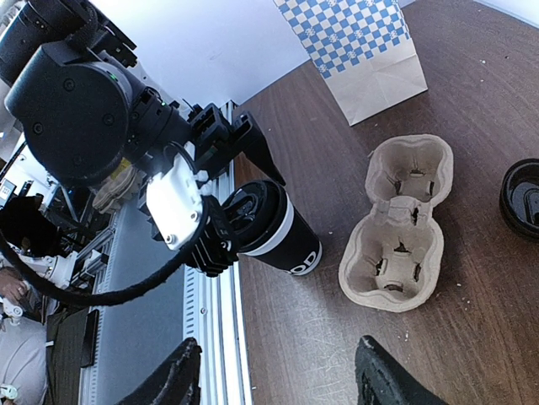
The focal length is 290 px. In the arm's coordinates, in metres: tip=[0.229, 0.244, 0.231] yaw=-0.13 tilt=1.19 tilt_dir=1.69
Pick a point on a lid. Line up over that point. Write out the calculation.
Lid: at (519, 196)
Where the gripper would land: (395, 373)
Gap right in the picture ≈ 0.184 m
Gap up in the picture ≈ 0.128 m
Picture right, in the arm's axes = (cos(yaw), sin(yaw)) = (cos(-0.13), sin(-0.13)) = (0.992, -0.130)
Picture up, in the arm's axes = (-sin(yaw), cos(yaw)) = (0.130, 0.992)
Move = gap right · picture right + gap up · picture up = 0.184 · (0.992, -0.130) + 0.128 · (0.130, 0.992) = (0.199, 0.103) m
Target = tip + move = (0.229, 0.244) + (0.199, 0.103) = (0.428, 0.347) m
Distance to move = √(0.199² + 0.103²) = 0.224 m
Already lined up (within 0.02 m)? 0.224 ≥ 0.02, so no
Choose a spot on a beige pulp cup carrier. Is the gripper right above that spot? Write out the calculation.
Beige pulp cup carrier: at (390, 263)
Where the gripper would land: (395, 373)
Gap right in the picture ≈ 0.018 m
Gap up in the picture ≈ 0.122 m
Picture right, in the arm's axes = (cos(yaw), sin(yaw)) = (cos(-0.13), sin(-0.13)) = (0.992, -0.130)
Picture up, in the arm's axes = (-sin(yaw), cos(yaw)) = (0.130, 0.992)
Move = gap right · picture right + gap up · picture up = 0.018 · (0.992, -0.130) + 0.122 · (0.130, 0.992) = (0.034, 0.119) m
Target = tip + move = (0.229, 0.244) + (0.034, 0.119) = (0.263, 0.363) m
Distance to move = √(0.034² + 0.119²) = 0.124 m
Lined up (within 0.02 m)? 0.124 ≥ 0.02, so no
